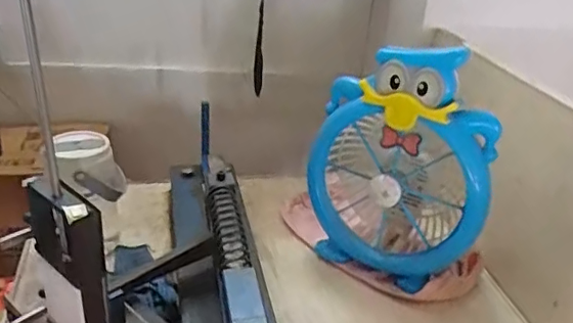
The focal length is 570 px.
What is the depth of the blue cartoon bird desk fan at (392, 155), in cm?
73.4
